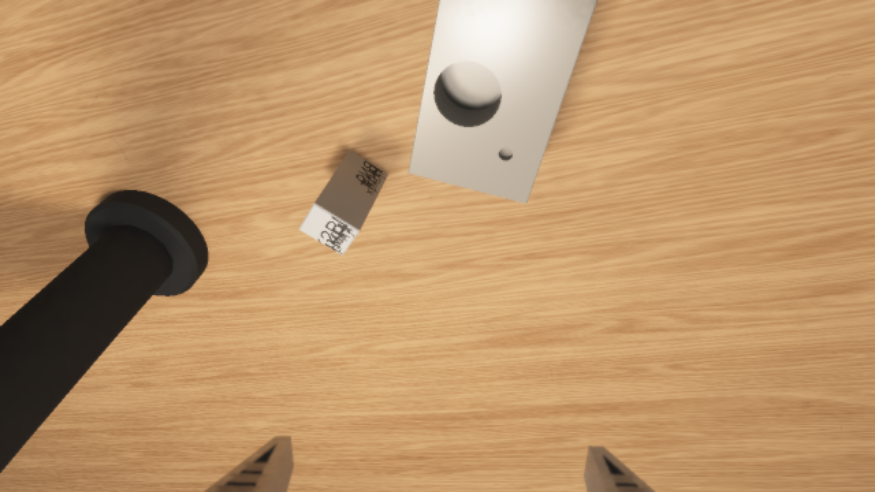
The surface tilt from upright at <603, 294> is 90 degrees.
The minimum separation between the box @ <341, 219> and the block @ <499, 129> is 41 millimeters.
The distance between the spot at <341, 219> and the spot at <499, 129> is 101 millimeters.
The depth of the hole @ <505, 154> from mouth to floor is 5 millimeters.
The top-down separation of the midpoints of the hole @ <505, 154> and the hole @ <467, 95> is 36 millimeters.
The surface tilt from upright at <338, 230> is 89 degrees.
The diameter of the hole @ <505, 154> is 7 millimeters.
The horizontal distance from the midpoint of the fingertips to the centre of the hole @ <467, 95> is 20 millimeters.
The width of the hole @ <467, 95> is 33 millimeters.
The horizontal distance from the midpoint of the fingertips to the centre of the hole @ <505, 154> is 25 millimeters.
